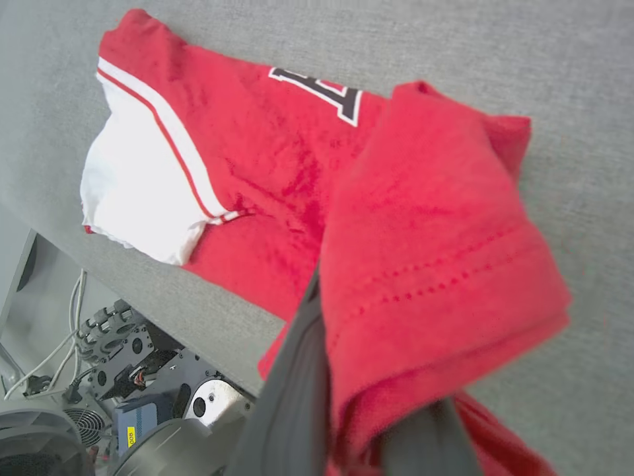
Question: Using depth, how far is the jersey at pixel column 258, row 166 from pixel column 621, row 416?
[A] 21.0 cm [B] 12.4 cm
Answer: A

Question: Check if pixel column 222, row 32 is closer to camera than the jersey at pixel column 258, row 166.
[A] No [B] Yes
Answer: A

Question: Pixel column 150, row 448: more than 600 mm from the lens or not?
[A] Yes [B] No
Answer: B

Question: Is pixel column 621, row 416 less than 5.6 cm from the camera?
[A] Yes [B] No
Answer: B

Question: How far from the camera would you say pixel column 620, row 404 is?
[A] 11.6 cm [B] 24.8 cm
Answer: A

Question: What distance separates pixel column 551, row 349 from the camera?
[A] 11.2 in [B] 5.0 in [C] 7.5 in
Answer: B

